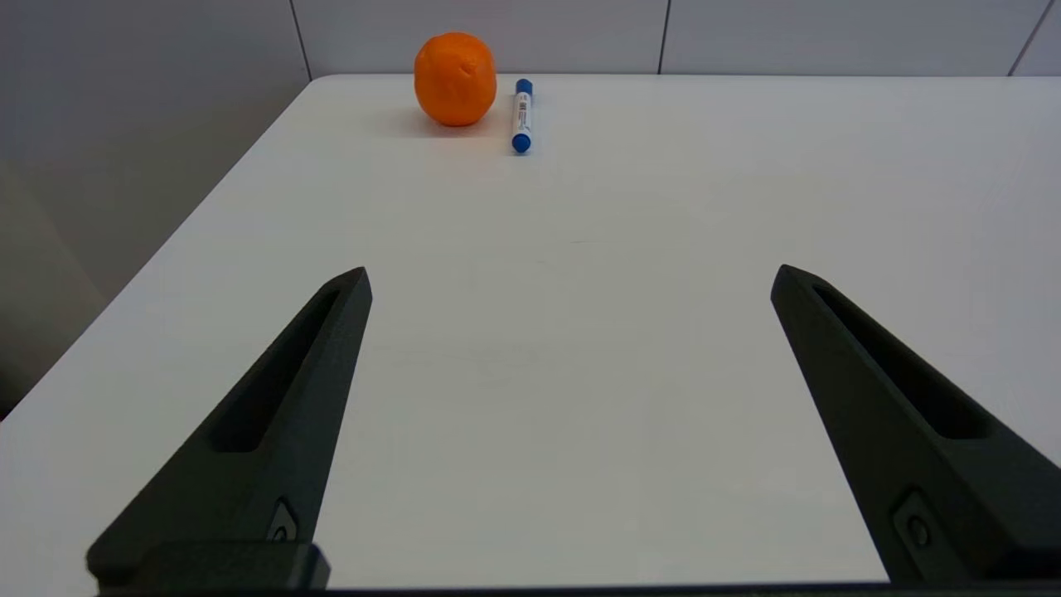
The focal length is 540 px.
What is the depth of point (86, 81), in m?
0.611
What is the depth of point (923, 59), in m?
0.609
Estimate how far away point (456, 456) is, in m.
0.230
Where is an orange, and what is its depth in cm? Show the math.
Position in the image: (454, 80)
Endpoints: (455, 31), (455, 125)
Size in the image = 125 − 31 = 94 px
Physical size ≈ 7.8 cm
Distance from the camera = focal length × physical size ÷ size in the image = 540 × 7.8 ÷ 94 = 44.8 cm
